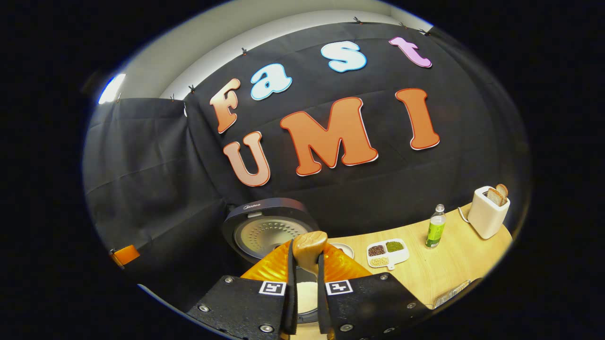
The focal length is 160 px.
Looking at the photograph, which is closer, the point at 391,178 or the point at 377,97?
the point at 377,97

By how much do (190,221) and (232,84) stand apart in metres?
0.951

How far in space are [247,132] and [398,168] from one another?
2.470ft

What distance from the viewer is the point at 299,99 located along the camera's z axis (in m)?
0.598

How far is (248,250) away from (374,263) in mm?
430

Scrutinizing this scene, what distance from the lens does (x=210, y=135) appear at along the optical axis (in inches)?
33.92

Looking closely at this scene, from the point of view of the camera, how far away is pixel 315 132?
2.008 ft

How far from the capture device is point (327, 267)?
8.6 centimetres

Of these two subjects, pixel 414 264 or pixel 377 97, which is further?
pixel 377 97

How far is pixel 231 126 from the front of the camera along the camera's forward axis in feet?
2.467

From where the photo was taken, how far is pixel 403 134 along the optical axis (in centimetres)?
51.5

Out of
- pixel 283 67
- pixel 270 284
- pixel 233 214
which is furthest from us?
pixel 283 67

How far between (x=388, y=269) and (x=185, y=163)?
4.022ft

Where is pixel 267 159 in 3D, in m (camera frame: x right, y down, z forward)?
(-0.187, -0.079, 0.733)

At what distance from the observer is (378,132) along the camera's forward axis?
1.790 ft

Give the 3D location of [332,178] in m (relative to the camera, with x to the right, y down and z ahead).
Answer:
(0.120, 0.027, 0.658)

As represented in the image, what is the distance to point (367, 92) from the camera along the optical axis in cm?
50.8

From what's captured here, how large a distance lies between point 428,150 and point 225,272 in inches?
54.84

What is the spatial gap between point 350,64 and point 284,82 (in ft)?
1.070

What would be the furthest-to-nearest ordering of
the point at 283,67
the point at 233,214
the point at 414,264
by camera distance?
the point at 283,67
the point at 414,264
the point at 233,214

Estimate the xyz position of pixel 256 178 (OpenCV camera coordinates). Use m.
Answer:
(-0.269, 0.034, 0.809)

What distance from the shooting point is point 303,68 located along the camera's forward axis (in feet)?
1.801

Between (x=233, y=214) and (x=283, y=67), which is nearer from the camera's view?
(x=233, y=214)
